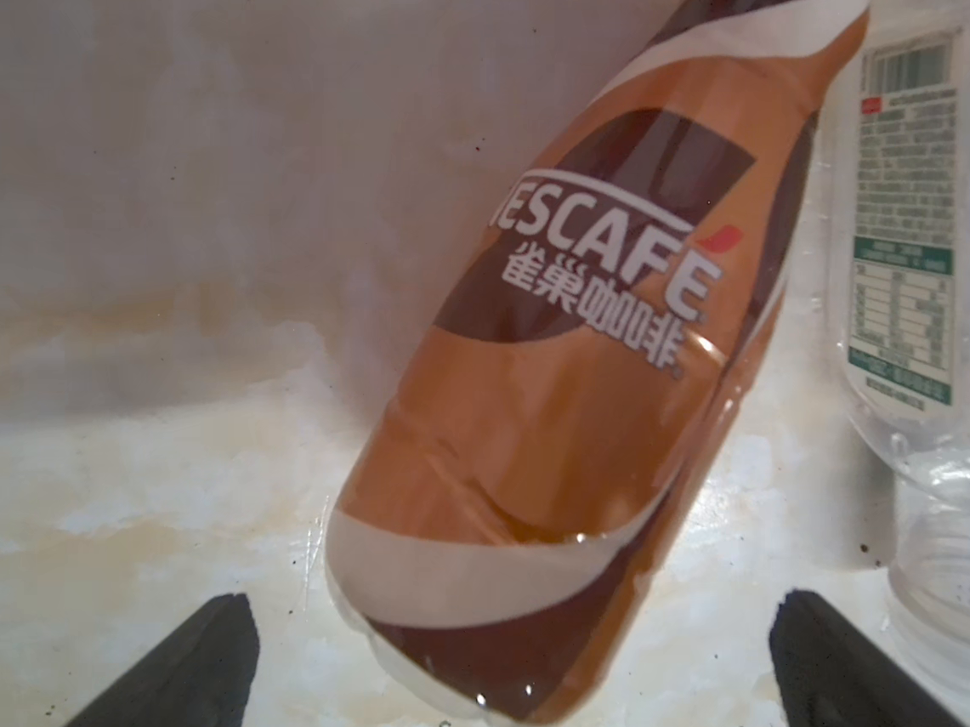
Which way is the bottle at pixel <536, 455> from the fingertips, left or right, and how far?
Right: 0.004 m
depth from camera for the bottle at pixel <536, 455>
0.084 m
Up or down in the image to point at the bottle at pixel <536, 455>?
Up
